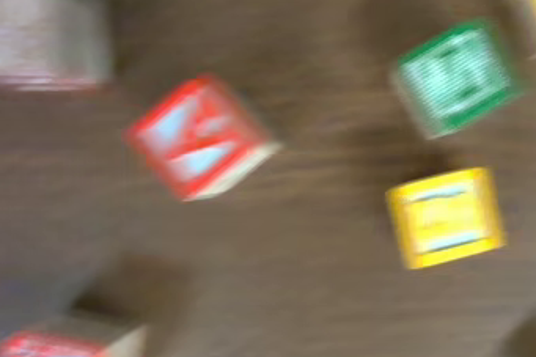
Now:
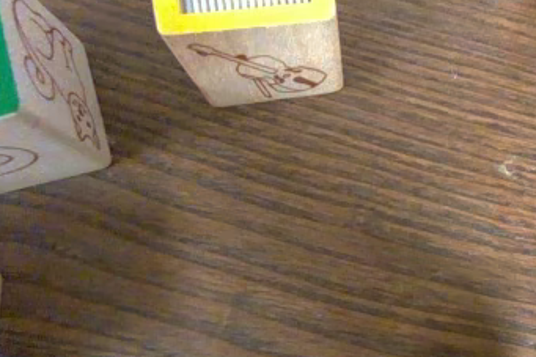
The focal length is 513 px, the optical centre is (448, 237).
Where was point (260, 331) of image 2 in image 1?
out of view
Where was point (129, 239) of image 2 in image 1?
[503, 139]
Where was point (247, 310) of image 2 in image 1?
out of view
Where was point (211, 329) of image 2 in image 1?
out of view
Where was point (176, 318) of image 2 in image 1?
out of view
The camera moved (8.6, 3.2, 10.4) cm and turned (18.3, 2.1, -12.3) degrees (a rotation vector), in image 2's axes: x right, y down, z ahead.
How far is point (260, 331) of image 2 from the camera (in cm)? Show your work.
In image 1: out of view, so can't triangulate
Depth by eye ≈ 11.3 cm
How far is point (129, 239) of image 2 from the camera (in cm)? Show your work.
In image 1: (503, 139)
Lens distortion: small
Without the rotation = (503, 139) rotated by (-18.3, -2.1, 12.3) degrees = (486, 315)
Parallax in x = 486 - 129 = 357 px
Pixels from centre = 486 - 448 = 38 px
Depth = (focal length × move right - pixels from centre × move ahead) / parallax = (513 × 8.6 - 38 × 10.4) / 357 = (4411.8 - 395.2) / 357 = 4016.6 / 357 = 11.3 cm
